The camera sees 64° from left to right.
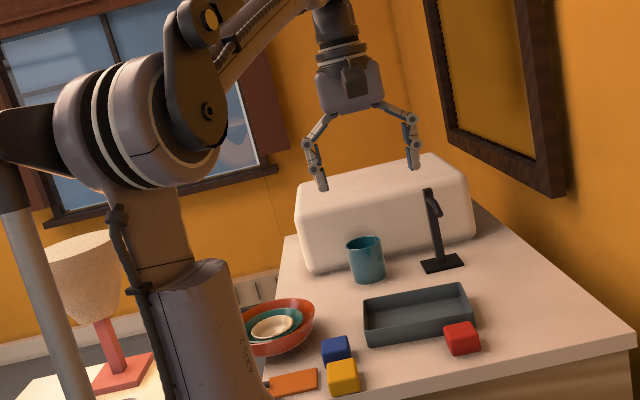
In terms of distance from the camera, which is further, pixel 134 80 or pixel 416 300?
pixel 416 300

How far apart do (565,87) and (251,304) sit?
2.49 m

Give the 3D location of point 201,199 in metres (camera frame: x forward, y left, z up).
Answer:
(3.184, 0.733, 0.003)

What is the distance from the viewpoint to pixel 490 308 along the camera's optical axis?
980 mm

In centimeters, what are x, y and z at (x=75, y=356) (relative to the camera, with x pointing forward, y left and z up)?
(29.7, 14.1, -9.0)

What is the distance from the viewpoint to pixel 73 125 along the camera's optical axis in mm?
270

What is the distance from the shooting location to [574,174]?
116.3cm

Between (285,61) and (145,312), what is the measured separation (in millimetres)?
2832

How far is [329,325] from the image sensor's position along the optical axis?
1.07 metres

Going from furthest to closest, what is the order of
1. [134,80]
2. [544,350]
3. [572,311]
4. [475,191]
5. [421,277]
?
[475,191] → [421,277] → [572,311] → [544,350] → [134,80]

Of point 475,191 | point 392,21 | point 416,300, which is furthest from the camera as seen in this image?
point 392,21

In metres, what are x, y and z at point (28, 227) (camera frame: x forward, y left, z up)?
(0.281, 0.159, -0.015)

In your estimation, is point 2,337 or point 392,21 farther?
point 2,337

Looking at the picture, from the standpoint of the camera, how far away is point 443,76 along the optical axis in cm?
193.9

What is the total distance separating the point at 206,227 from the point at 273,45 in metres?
1.18

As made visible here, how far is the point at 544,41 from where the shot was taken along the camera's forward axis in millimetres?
1085

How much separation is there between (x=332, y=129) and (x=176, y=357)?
2.84 meters

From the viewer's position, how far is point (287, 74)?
118.34 inches

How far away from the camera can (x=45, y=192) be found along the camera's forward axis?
307.0cm

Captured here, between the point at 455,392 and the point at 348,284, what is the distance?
1.435 feet

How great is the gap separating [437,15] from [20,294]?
3055mm

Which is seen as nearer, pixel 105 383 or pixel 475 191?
pixel 105 383

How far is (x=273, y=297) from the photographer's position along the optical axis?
3214mm
